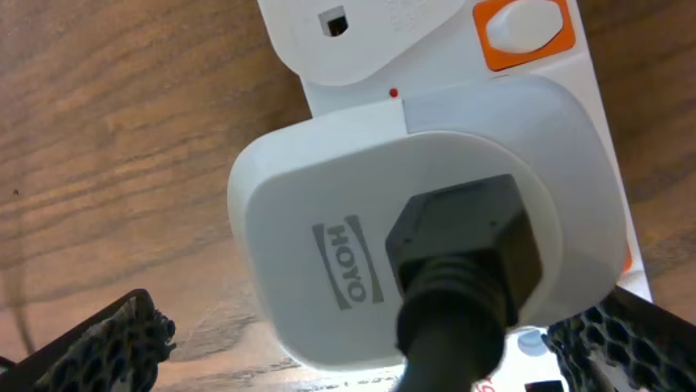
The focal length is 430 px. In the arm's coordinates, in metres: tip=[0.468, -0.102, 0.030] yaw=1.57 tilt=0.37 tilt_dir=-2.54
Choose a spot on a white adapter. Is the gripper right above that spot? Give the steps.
White adapter: at (422, 17)
Where the gripper would land: (336, 310)
Gap right in the image ≈ 0.017 m
Gap up in the image ≈ 0.065 m
Image right, in the arm's axes = (cos(yaw), sin(yaw)) = (cos(1.57), sin(1.57)) = (0.001, 1.000)
Image up, in the arm's axes = (-sin(yaw), cos(yaw)) = (-1.000, 0.001)
Move = gap right · image right + gap up · image up = 0.017 · (0.001, 1.000) + 0.065 · (-1.000, 0.001) = (-0.065, 0.017) m
Target = tip + move = (0.468, -0.102) + (-0.065, 0.017) = (0.403, -0.085) m
Distance to move = √((-0.065)² + 0.017²) = 0.067 m
Lined up (within 0.02 m)? 0.067 ≥ 0.02, so no
